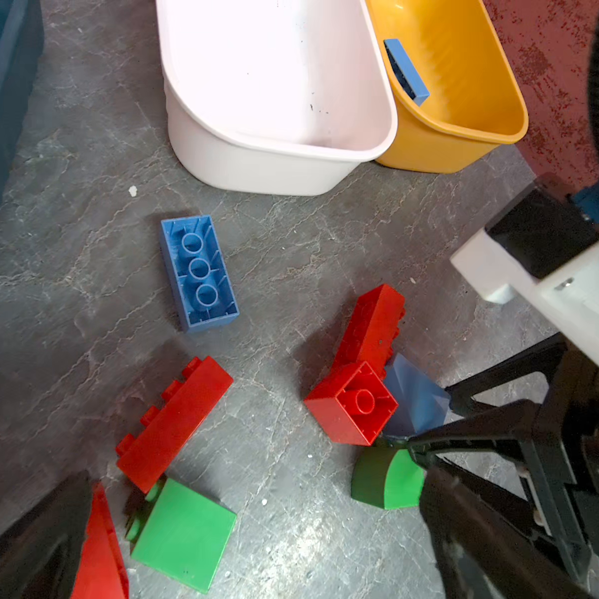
What is the remaining forward travel for the fingers to reach the blue brick at [207, 308]? Round it. Tell me briefly.
The blue brick at [207, 308]: 5 inches.
Tell me the horizontal and vertical moves to align the end effector with the white tub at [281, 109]. Round it. Answer in a sentence.
Go 1 inch right and 4 inches up.
how far should the hand go to the side and up or down to be in front of the green brick at [181, 531]
Round it. Tell me briefly.
1 inch left and 3 inches down, then it's aligned.
In the left-right direction, how far is the blue brick at [207, 308] from the fingers? Round it. Tell me briefly.
Looks like 1 inch left.
Would the gripper still be short of the white tub after advancing 6 inches in the direction it points?
Yes
